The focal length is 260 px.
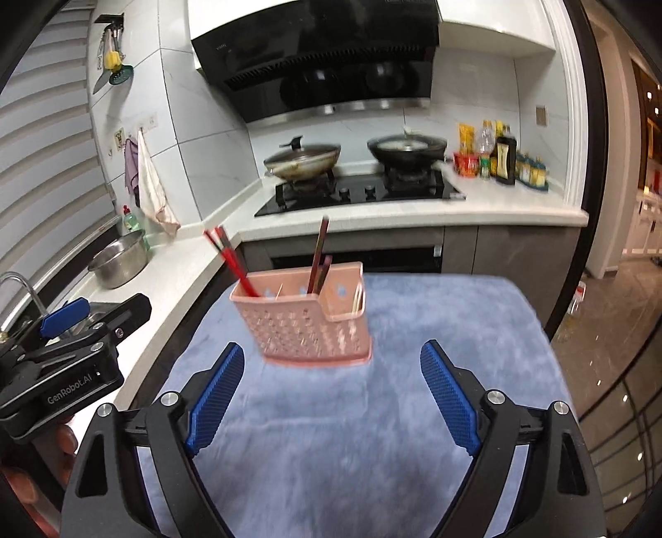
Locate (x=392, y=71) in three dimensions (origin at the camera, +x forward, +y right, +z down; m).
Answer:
(0.780, 0.245, -0.851)

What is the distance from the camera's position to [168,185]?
0.745 metres

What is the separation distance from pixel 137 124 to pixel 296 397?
3.347 ft

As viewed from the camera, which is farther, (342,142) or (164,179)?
(342,142)

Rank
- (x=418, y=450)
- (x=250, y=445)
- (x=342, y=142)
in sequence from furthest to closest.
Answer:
(x=342, y=142) → (x=250, y=445) → (x=418, y=450)

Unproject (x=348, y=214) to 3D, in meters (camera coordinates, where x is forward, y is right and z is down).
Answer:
(0.776, 0.051, -0.195)

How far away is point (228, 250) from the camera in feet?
1.174

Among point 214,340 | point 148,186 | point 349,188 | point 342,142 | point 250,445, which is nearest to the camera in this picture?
point 250,445

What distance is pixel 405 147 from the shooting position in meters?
0.803

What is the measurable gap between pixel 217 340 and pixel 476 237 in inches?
31.39

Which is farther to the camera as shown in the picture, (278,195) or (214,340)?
(278,195)

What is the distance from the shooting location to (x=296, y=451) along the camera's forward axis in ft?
0.912

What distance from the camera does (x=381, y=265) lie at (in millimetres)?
853

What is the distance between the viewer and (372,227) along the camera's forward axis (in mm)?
763

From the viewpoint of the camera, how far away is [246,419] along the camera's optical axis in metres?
0.325

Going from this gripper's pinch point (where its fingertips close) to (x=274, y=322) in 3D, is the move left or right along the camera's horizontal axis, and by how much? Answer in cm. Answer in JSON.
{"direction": "left", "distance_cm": 8.2}

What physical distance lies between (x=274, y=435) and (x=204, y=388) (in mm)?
287

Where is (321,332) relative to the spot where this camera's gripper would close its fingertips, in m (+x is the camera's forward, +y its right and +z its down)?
(0.221, -0.017, 0.038)

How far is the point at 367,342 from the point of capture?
375mm

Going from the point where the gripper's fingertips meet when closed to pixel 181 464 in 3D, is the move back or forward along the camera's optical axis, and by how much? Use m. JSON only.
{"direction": "back", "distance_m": 0.084}

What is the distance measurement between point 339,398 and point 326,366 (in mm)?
64

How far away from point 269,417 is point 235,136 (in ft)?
3.850

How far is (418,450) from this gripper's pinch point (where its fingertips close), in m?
0.235

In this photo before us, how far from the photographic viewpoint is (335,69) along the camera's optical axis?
79.6cm

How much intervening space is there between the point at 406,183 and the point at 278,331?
2.615 feet

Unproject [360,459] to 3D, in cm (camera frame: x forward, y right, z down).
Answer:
(25.6, 3.4, 22.3)

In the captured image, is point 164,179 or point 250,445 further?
point 164,179
